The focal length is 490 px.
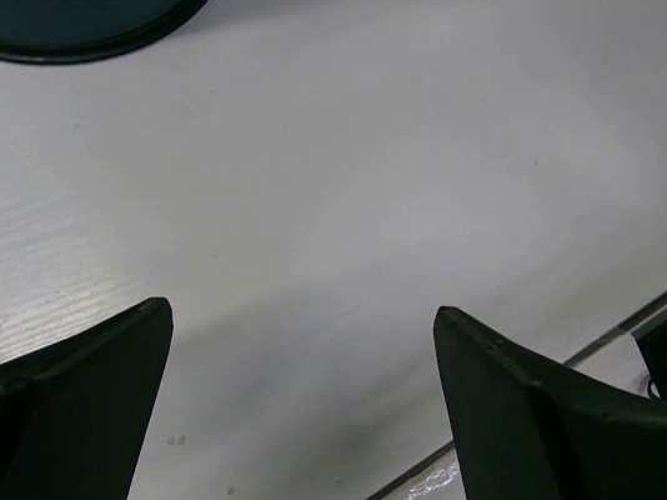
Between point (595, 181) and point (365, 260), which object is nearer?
point (365, 260)

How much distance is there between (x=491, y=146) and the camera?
36.0 cm

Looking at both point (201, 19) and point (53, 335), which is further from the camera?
point (201, 19)

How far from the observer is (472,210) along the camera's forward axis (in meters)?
0.344

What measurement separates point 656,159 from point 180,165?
0.387 m

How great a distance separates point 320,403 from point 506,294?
0.496 ft

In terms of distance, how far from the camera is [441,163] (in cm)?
34.2

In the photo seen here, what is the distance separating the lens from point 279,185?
29.8 cm

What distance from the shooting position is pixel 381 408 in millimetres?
294

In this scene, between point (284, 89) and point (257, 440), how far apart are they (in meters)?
0.211

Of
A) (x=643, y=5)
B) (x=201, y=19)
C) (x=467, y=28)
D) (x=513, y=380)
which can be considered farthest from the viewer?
(x=643, y=5)

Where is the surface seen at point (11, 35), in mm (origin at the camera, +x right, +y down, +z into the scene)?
(-164, -109, 245)

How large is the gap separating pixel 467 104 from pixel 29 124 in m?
0.282

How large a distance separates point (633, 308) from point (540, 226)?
0.102 m

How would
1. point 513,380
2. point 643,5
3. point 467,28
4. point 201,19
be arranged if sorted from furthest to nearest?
point 643,5 > point 467,28 > point 201,19 > point 513,380

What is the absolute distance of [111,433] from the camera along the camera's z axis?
0.108m

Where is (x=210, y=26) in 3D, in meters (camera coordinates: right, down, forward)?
(-0.076, -0.138, 0.302)

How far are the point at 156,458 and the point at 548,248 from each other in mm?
294

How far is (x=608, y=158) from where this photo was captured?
40.0 centimetres

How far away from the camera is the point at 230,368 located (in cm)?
26.9

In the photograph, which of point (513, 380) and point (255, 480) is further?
point (255, 480)

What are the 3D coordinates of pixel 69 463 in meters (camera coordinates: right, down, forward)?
(-0.050, 0.040, 0.090)

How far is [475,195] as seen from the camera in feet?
1.138
